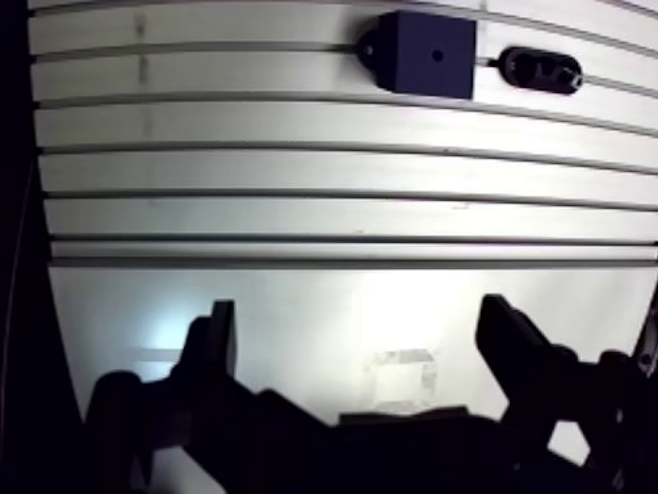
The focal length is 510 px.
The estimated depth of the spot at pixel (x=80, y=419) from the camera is 59.3 cm.
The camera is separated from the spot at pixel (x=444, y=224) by 55.3 cm.
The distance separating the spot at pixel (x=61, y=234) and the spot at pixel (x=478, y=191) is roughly 46.8 cm.
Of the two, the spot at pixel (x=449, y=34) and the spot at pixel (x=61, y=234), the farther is the spot at pixel (x=61, y=234).
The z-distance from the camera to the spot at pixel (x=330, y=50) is 47.3 cm.
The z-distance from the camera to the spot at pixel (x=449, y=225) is 55.4 cm.
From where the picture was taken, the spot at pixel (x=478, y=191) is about 54.3 cm away.
